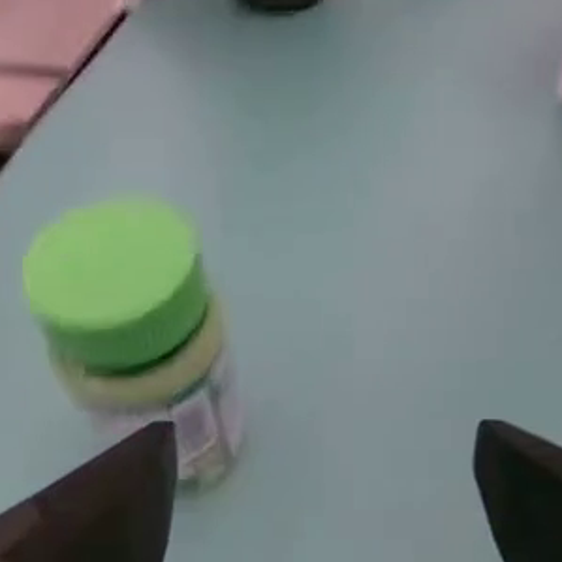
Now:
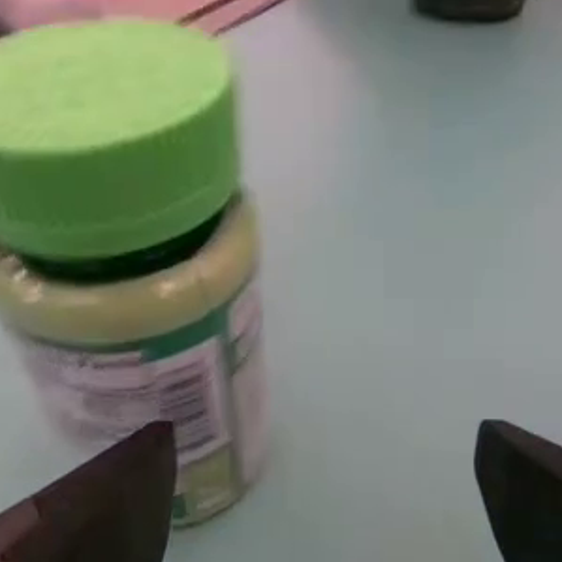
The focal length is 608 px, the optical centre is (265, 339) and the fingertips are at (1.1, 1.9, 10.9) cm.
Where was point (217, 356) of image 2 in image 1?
[208, 395]
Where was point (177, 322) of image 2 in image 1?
[183, 384]
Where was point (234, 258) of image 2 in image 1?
[209, 341]
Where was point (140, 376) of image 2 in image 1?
[164, 415]
